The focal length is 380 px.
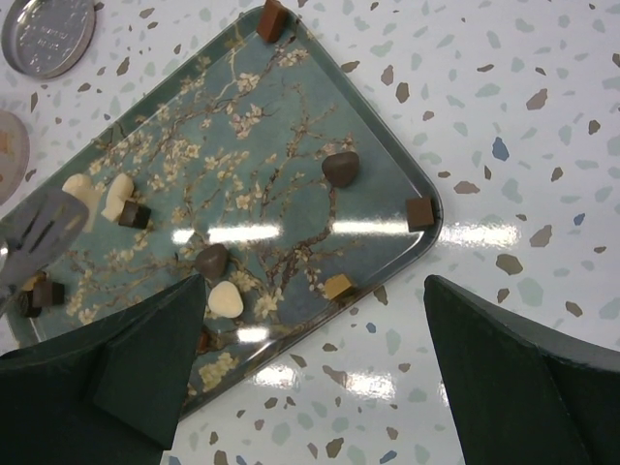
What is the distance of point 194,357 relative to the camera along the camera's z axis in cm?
13.6

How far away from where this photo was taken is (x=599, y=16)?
0.322m

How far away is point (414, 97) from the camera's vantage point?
0.353 metres

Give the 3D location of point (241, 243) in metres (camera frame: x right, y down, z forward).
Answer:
(-0.074, 0.005, 0.370)

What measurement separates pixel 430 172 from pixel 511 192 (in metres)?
0.069

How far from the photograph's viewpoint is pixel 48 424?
64 millimetres

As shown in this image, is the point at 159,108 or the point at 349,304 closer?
the point at 349,304

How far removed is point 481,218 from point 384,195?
0.086 m

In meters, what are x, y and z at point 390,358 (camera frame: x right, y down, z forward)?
(0.063, 0.104, 0.328)

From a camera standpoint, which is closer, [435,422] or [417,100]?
[435,422]

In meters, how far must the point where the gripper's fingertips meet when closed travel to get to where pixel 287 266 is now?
0.208

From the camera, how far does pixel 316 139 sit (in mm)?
367

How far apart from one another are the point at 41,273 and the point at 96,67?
25.4 cm

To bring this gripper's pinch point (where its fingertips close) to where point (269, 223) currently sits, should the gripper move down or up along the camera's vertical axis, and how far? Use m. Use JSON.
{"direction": "up", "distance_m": 0.032}

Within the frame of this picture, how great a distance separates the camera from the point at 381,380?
32.7 cm

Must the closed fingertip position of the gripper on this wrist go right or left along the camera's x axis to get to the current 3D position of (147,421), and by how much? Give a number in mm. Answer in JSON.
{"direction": "left", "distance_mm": 43}

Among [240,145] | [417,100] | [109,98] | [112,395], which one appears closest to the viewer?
[112,395]

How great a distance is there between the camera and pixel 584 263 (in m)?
0.300

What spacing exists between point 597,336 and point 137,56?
1.775ft

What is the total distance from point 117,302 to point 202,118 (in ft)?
0.701

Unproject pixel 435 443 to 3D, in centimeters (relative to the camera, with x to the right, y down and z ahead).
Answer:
(9.7, 16.8, 31.0)

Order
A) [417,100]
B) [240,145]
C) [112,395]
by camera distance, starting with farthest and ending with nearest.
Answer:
1. [240,145]
2. [417,100]
3. [112,395]

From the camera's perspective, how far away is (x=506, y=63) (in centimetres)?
33.6

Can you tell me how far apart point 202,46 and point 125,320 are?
0.409 metres

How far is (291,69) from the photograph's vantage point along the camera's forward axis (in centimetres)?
38.5

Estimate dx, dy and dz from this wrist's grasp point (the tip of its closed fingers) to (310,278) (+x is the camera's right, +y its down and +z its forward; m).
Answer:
(-0.005, 0.019, 0.200)

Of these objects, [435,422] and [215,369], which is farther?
[215,369]
